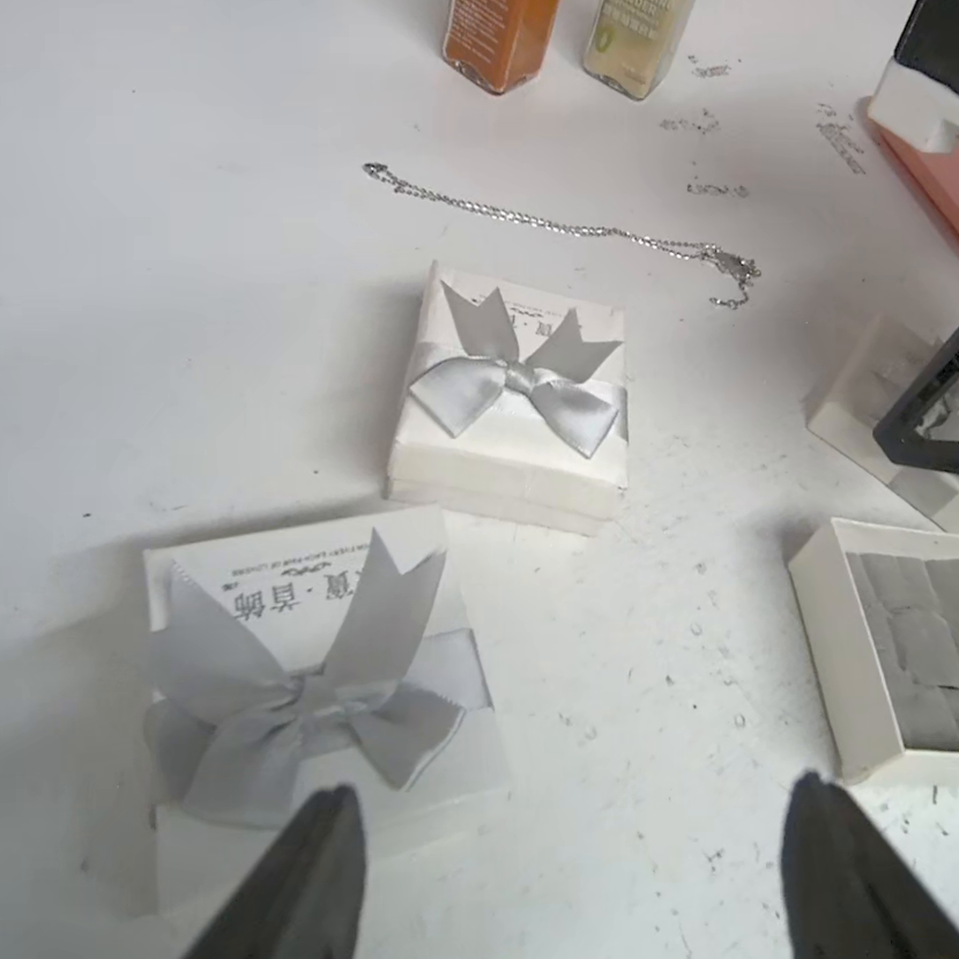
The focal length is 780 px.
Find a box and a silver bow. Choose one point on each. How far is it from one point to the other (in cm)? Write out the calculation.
Box: at (849, 674), depth ≈ 24.4 cm
Silver bow: at (465, 380), depth ≈ 24.0 cm
Gap in the image plane ≈ 14.8 cm
Depth gap = 24.4 - 24.0 = 0.4 cm
Total distance = √(gap in the image plane² + depth gap²) = √(14.8² + 0.4²) = 14.8 cm
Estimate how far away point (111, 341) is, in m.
0.26
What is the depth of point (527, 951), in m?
0.19
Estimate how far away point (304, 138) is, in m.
0.35
